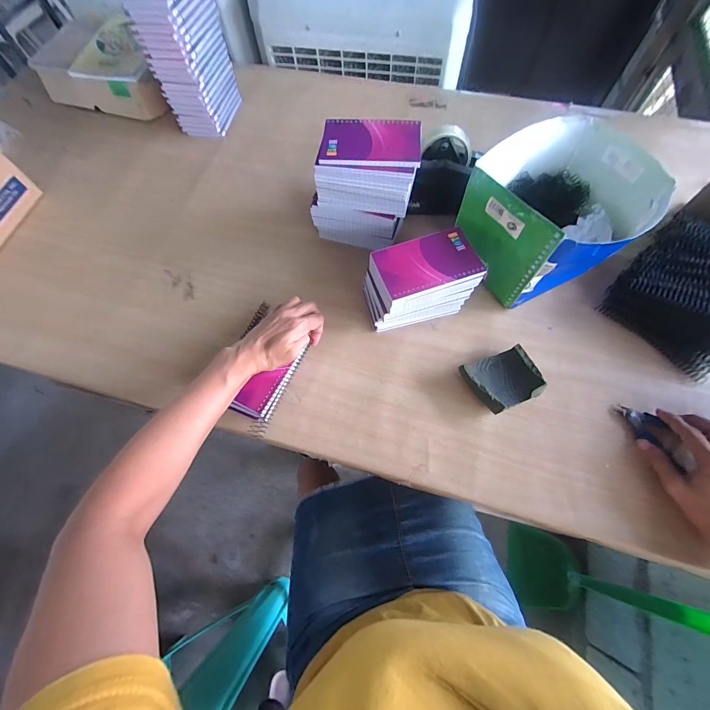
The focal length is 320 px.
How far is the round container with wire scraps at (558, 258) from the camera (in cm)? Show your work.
Opposite edges: (484, 284), (667, 171)
Real size ≈ 31.9 cm
Size in the image = √((667 − 484)² + (284 − 171)²) = 215 px
Distance = focal length × real size ÷ size in the image = 320 × 31.9 ÷ 215 = 47.5 cm
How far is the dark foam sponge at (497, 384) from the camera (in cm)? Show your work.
Opposite edges: (473, 392), (535, 365)
Real size ≈ 9.1 cm
Size in the image = √((535 − 473)² + (392 − 365)²) = 68 px
Distance = focal length × real size ÷ size in the image = 320 × 9.1 ÷ 68 = 42.8 cm
